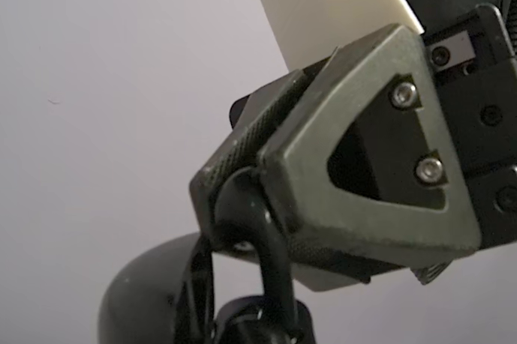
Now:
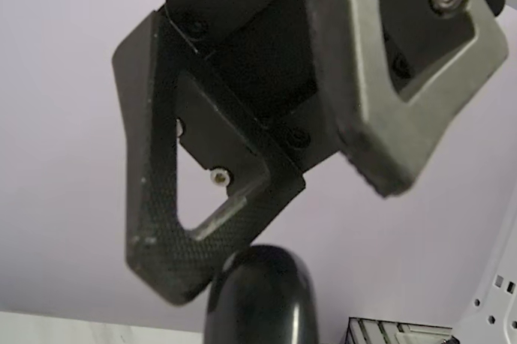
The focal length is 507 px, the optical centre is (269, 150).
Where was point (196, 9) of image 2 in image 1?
moved
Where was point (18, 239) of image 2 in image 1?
[84, 337]
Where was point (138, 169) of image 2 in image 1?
moved
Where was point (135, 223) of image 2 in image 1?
moved
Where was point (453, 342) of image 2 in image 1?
out of view
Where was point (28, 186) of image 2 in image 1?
[97, 284]
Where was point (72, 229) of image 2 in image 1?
hidden
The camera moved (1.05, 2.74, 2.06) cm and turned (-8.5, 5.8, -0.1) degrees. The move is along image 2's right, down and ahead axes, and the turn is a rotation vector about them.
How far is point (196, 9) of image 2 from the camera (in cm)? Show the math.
Match in image 1: it moved, so can't triangulate
Depth ~ 14.8 cm
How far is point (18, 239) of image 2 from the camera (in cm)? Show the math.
Match in image 1: (84, 337)
Lens distortion: small, but non-square pixels can throw off triangulation
Depth ~ 72.0 cm
